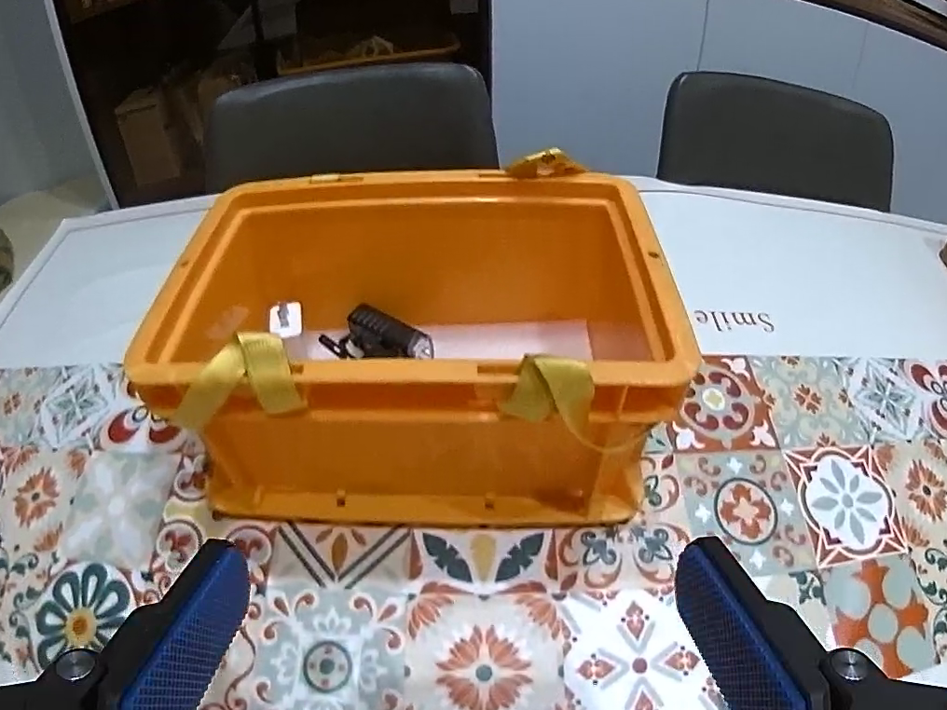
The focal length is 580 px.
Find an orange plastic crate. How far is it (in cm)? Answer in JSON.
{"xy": [393, 443], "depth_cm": 31.0}
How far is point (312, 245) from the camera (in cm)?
40.7
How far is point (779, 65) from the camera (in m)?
0.869
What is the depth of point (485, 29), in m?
0.841
